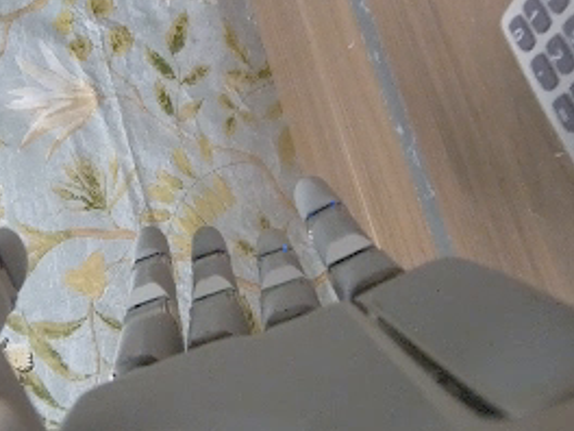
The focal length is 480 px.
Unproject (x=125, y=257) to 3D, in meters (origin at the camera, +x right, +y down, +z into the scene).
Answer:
(-0.156, 0.038, 0.446)

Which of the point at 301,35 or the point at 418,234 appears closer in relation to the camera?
the point at 418,234

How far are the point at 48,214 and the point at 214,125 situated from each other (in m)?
0.189

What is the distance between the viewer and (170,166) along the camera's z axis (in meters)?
0.479

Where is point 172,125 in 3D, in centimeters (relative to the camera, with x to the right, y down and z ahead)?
(-11.8, -8.6, 49.0)

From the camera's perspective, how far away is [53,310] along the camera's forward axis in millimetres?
416

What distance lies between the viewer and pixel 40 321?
1.348 feet

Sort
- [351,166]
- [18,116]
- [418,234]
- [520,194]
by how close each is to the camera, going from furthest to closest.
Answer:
[18,116] > [351,166] > [418,234] > [520,194]

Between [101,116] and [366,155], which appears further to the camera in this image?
[101,116]

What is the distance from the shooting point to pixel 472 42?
20.0 cm

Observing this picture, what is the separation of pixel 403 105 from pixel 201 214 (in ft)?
0.839

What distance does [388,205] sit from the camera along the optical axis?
323 millimetres

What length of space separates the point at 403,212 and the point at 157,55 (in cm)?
32.2

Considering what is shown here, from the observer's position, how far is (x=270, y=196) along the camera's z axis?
1.646 feet

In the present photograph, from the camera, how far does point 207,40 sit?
52.1 cm

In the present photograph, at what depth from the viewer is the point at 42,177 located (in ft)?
1.459

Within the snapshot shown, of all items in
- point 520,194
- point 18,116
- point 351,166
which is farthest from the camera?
point 18,116

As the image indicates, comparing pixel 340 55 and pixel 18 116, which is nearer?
pixel 340 55

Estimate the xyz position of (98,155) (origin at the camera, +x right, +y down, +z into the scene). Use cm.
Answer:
(-19.0, -5.7, 46.3)

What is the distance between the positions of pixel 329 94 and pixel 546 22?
22.8 centimetres

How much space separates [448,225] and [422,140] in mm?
39

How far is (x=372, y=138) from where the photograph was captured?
0.314 m
